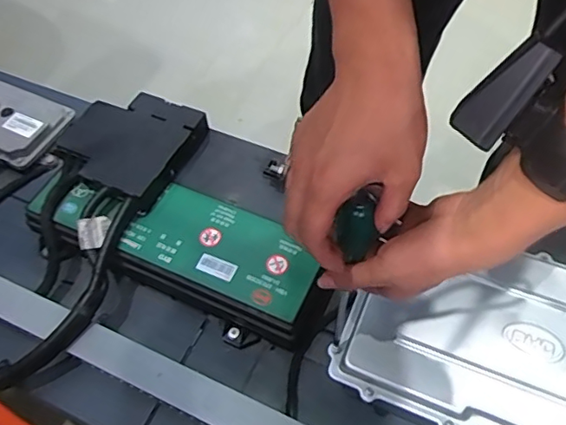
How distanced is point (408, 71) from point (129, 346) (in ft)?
1.308

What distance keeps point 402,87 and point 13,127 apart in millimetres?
593

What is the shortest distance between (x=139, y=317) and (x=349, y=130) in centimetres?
39.9

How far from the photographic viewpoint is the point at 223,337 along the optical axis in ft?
1.974

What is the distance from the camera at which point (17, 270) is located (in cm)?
66.8

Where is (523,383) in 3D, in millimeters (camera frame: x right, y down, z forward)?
(216, 154, 493)

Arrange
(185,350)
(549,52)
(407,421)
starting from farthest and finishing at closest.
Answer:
(185,350)
(407,421)
(549,52)

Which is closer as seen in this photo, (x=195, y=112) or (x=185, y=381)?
(x=185, y=381)

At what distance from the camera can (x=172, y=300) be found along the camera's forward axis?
2.077 ft

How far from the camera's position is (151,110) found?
68.0 cm

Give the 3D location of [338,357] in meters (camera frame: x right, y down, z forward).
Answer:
(0.053, 0.139, 0.523)

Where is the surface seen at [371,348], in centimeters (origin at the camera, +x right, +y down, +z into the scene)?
(8.4, 12.8, 51.8)

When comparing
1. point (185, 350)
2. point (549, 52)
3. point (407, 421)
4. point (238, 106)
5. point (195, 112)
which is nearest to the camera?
point (549, 52)

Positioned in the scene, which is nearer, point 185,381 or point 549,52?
point 549,52

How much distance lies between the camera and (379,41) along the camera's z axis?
0.319 m

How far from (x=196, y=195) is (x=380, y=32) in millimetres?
371

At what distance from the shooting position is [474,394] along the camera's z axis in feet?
1.608

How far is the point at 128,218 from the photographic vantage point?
618 millimetres

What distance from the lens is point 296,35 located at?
131.6 cm

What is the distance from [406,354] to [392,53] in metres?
0.301

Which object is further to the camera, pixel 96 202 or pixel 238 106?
pixel 238 106

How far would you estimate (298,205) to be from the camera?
0.362 m

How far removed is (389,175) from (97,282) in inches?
14.65
